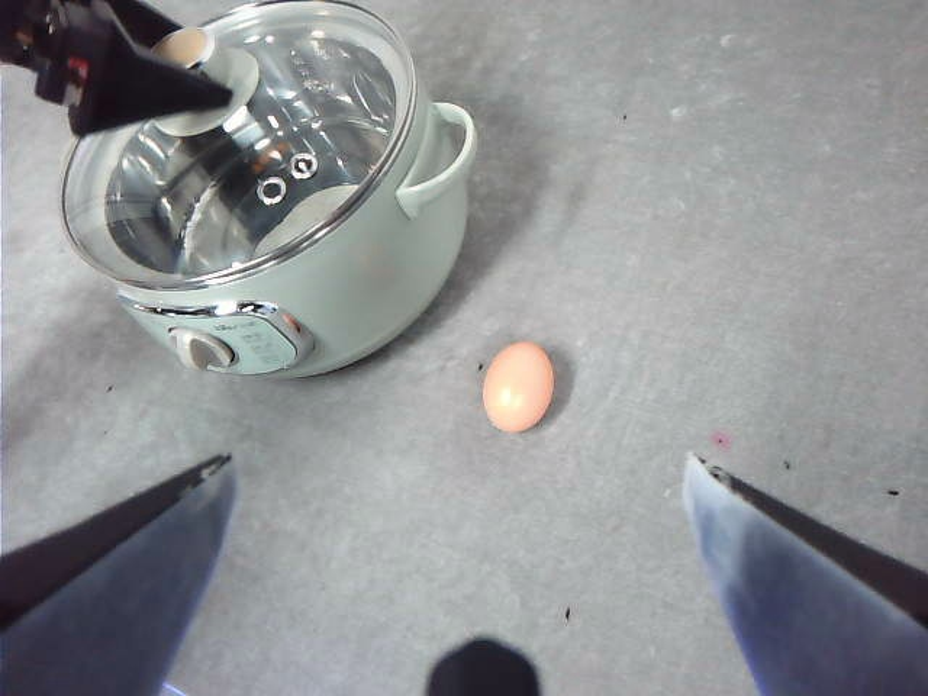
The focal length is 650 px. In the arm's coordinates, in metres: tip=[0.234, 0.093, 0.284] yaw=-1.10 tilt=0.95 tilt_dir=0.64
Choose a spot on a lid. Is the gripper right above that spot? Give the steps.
Lid: pixel (189, 199)
Going straight down, the gripper lands at: (584, 667)
Offset right in the picture ≈ -0.256 m
Offset up in the picture ≈ 0.305 m
Picture right, in the arm's axes = (cos(yaw), sin(yaw)) = (cos(-1.10), sin(-1.10)) = (0.454, -0.891)
Picture up, in the arm's axes = (-sin(yaw), cos(yaw)) = (0.891, 0.454)
Move = offset right × picture right + offset up × picture up = -0.256 × (0.454, -0.891) + 0.305 × (0.891, 0.454) = (0.156, 0.367) m
New position = tip + move = (0.234, 0.093) + (0.156, 0.367) = (0.390, 0.460) m
Length of the move = √(0.156² + 0.367²) = 0.399 m
Lined up (within 0.02 m)? 0.399 ≥ 0.02, so no
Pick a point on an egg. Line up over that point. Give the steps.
Egg: pixel (519, 376)
Going straight down, the gripper lands at: (584, 667)
Offset right in the picture ≈ -0.022 m
Offset up in the picture ≈ 0.153 m
Picture right, in the arm's axes = (cos(yaw), sin(yaw)) = (cos(-1.10), sin(-1.10)) = (0.454, -0.891)
Picture up, in the arm's axes = (-sin(yaw), cos(yaw)) = (0.891, 0.454)
Move = offset right × picture right + offset up × picture up = -0.022 × (0.454, -0.891) + 0.153 × (0.891, 0.454) = (0.126, 0.089) m
New position = tip + move = (0.234, 0.093) + (0.126, 0.089) = (0.360, 0.182) m
Length of the move = √(0.126² + 0.089²) = 0.154 m
Lined up before the move (within 0.02 m)? 0.154 ≥ 0.02, so no
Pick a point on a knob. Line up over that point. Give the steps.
Knob: pixel (200, 351)
Going straight down, the gripper lands at: (584, 667)
Offset right in the picture ≈ -0.212 m
Offset up in the picture ≈ 0.167 m
Picture right, in the arm's axes = (cos(yaw), sin(yaw)) = (cos(-1.10), sin(-1.10)) = (0.454, -0.891)
Picture up, in the arm's axes = (-sin(yaw), cos(yaw)) = (0.891, 0.454)
Move = offset right × picture right + offset up × picture up = -0.212 × (0.454, -0.891) + 0.167 × (0.891, 0.454) = (0.053, 0.265) m
New position = tip + move = (0.234, 0.093) + (0.053, 0.265) = (0.287, 0.358) m
Length of the move = √(0.053² + 0.265²) = 0.270 m
Lined up before the move (within 0.02 m)? 0.270 ≥ 0.02, so no
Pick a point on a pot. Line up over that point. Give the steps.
Pot: pixel (276, 231)
Going straight down, the gripper lands at: (584, 667)
Offset right in the picture ≈ -0.212 m
Offset up in the picture ≈ 0.307 m
Picture right, in the arm's axes = (cos(yaw), sin(yaw)) = (cos(-1.10), sin(-1.10)) = (0.454, -0.891)
Picture up, in the arm's axes = (-sin(yaw), cos(yaw)) = (0.891, 0.454)
Move = offset right × picture right + offset up × picture up = -0.212 × (0.454, -0.891) + 0.307 × (0.891, 0.454) = (0.177, 0.328) m
New position = tip + move = (0.234, 0.093) + (0.177, 0.328) = (0.411, 0.421) m
Length of the move = √(0.177² + 0.328²) = 0.373 m
Lined up before the move (within 0.02 m)? 0.373 ≥ 0.02, so no
